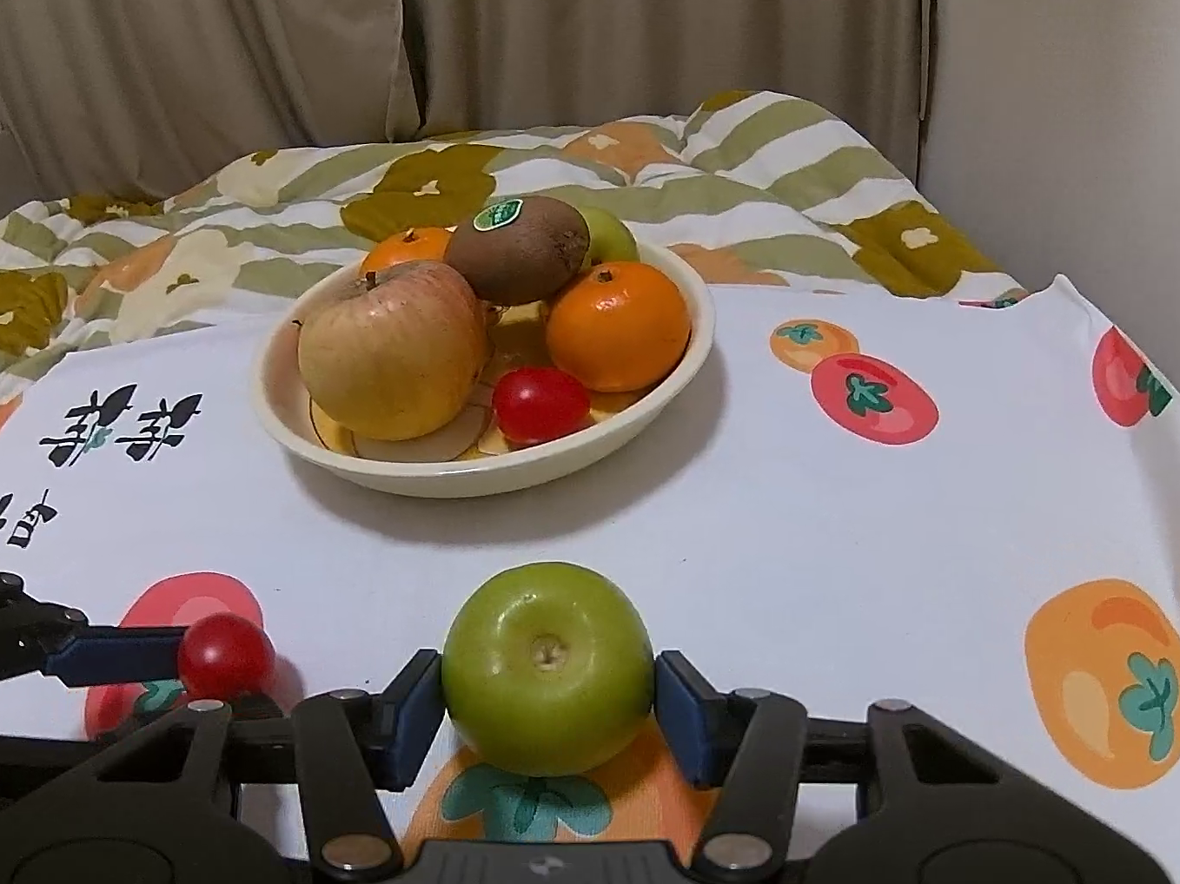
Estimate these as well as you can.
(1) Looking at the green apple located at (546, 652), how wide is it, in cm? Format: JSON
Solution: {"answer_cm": 4.4}
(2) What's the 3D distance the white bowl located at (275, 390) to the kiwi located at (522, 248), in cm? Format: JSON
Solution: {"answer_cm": 11.9}
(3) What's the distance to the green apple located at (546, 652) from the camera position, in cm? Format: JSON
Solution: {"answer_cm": 13.0}
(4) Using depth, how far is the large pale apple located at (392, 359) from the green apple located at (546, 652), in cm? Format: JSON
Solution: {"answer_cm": 12.5}
